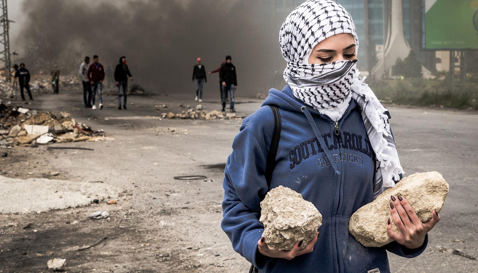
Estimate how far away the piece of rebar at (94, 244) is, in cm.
417.0
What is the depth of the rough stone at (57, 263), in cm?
365.8
